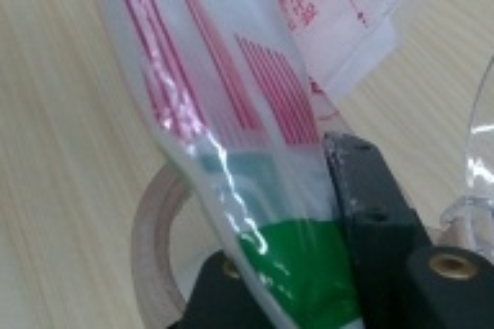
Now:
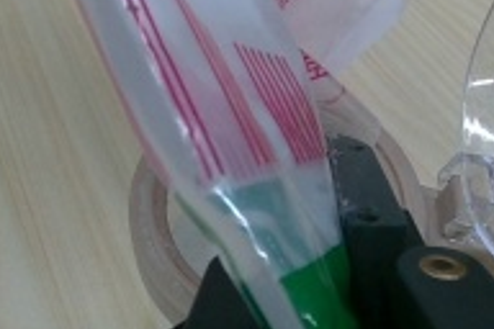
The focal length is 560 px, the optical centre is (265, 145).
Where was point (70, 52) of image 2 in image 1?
[67, 76]
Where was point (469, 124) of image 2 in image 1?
[473, 164]
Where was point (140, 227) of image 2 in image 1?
[141, 267]
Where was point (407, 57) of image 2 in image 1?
[404, 85]
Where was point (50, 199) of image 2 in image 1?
[44, 226]
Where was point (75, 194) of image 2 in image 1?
[71, 221]
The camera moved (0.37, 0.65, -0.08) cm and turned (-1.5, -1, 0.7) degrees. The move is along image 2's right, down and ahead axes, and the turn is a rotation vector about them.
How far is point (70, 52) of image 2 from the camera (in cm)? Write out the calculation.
Same point in image 1: (67, 76)
Lens distortion: small
With the camera's turn undone = (67, 76) rotated by (1.5, 1, -0.7) degrees = (76, 64)
Shift in y = 64 - 52 = 12 px
Pixels from centre = 64 - 145 = -81 px
Depth = (focal length · move down - pixels from centre · move ahead) / shift = (560 · 0.65 - (-81) · (-0.08)) / 12 = (364 - 6.48) / 12 = 357.52 / 12 = 29.8 cm
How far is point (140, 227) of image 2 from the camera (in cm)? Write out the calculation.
Same point in image 1: (141, 267)
Lens distortion: small
With the camera's turn undone = (141, 267) rotated by (1.5, 1, -0.7) degrees = (153, 253)
Shift in y = 253 - 227 = 26 px
Pixels from centre = 253 - 145 = 108 px
Depth = (focal length · move down - pixels from centre · move ahead) / shift = (560 · 0.65 - 108 · (-0.08)) / 26 = (364 - (-8.64)) / 26 = 372.64 / 26 = 14.3 cm
